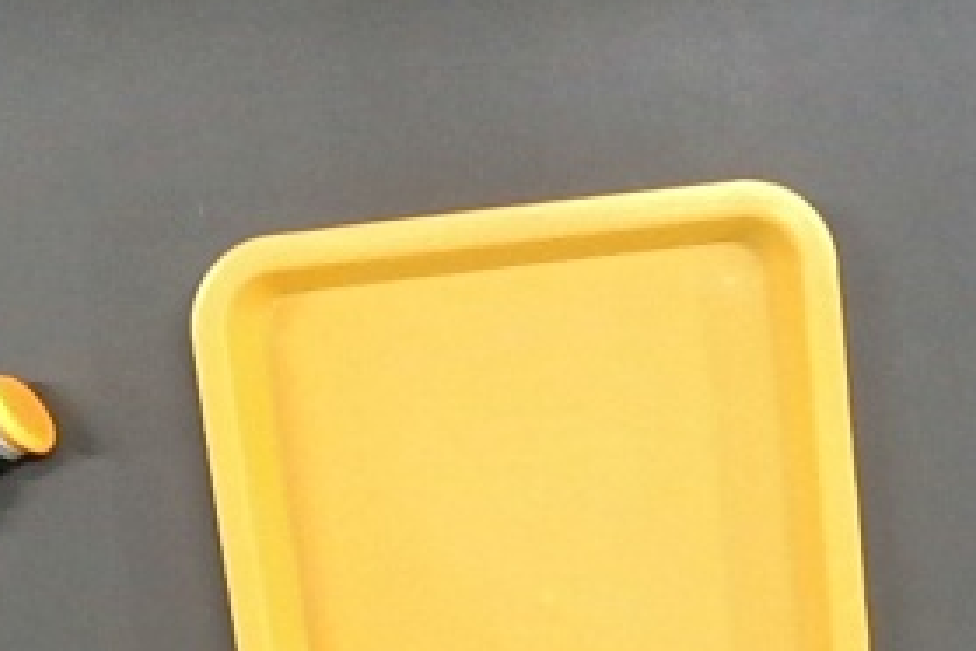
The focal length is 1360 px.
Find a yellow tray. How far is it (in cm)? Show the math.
Position in the image: (253, 631)
Endpoints: (233, 629), (863, 559)
Apparent size = √((863 − 233)² + (629 − 559)²) = 634 px
Physical size ≈ 26.7 cm
Distance = focal length × physical size ÷ apparent size = 1360 × 26.7 ÷ 634 = 57.3 cm
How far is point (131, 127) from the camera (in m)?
0.581
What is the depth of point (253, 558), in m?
0.571
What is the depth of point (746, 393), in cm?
58.3
